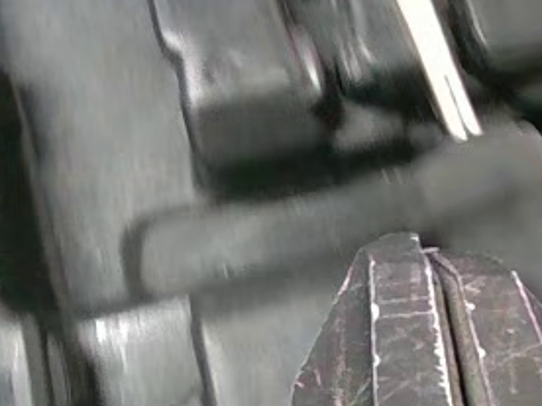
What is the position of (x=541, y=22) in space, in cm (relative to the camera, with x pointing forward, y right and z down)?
(11.9, 4.2, -2.8)

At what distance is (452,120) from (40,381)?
70mm

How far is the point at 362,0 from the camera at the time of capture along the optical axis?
12.4 cm

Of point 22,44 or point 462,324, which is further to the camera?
point 22,44

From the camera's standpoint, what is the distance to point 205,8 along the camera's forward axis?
127 millimetres

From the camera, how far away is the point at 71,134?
0.142 m

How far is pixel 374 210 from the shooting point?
0.126 m

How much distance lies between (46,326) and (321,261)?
1.61 inches

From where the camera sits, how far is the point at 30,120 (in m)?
0.144

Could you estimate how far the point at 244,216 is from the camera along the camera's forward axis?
0.428 ft

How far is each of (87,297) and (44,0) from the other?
58 millimetres

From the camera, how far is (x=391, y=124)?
0.407 feet

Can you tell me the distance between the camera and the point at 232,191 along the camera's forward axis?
5.22 inches

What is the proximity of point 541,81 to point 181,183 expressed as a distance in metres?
0.061

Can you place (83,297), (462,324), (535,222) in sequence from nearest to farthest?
1. (462,324)
2. (535,222)
3. (83,297)

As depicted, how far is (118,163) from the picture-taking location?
0.138 metres

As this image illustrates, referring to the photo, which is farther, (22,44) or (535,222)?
(22,44)

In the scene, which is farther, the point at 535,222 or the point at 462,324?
the point at 535,222

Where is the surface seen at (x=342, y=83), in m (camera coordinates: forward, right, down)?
(0.123, 0.012, -0.019)

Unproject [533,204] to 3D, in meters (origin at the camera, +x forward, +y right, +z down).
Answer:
(0.106, 0.037, 0.000)

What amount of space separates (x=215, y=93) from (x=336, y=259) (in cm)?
3.1

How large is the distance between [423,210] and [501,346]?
0.153 ft

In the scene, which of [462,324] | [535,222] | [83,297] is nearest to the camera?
[462,324]
